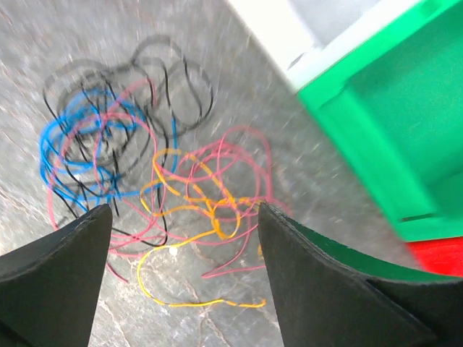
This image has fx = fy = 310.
> How far are the pincers' tips from the red bin at (460, 253) in m? Format: JSON
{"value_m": 0.165}
